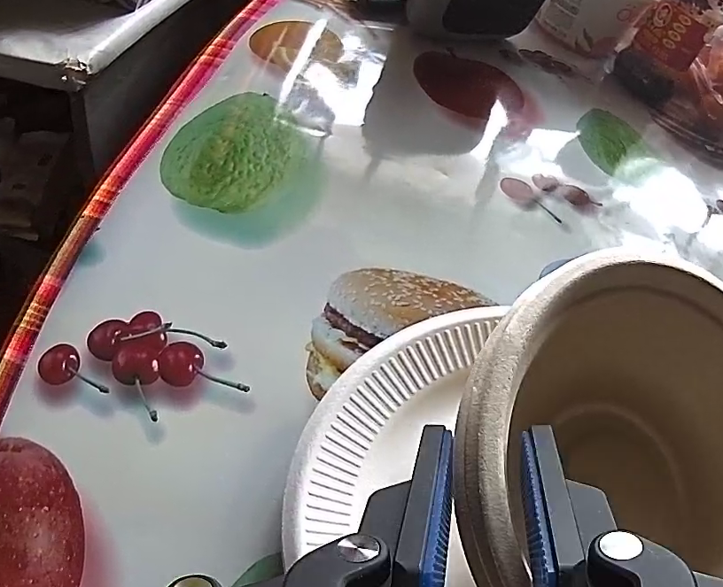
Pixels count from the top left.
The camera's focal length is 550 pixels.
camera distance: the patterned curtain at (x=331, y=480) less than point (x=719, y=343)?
There isn't a patterned curtain in this view.
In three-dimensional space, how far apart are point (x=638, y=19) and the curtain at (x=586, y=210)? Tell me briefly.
I don't see any curtain in this image.
